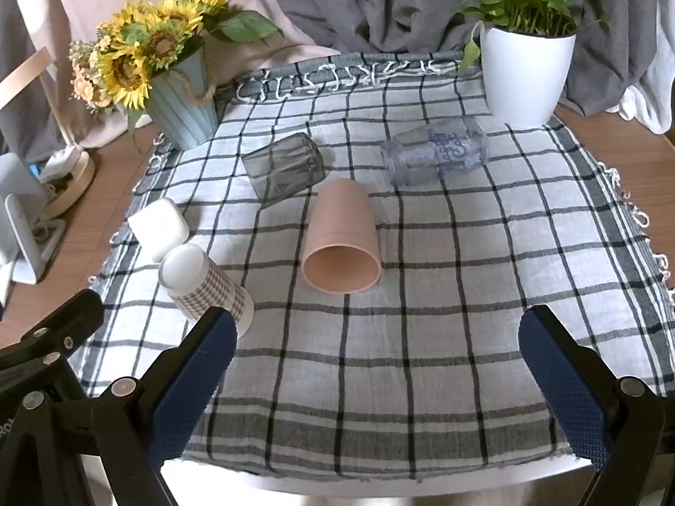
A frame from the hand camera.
direction to move the white planter to reach the houndstooth paper cup at (x=197, y=285), left or right: left
direction to move the pink cup at (x=340, y=258) to reach the white planter, left or right: right
Since the checked cloth at (x=406, y=376) won't move, the white planter must go to the left in the image to meet it.
the white planter is the destination; in depth from the camera, the checked cloth at (x=406, y=376) goes farther
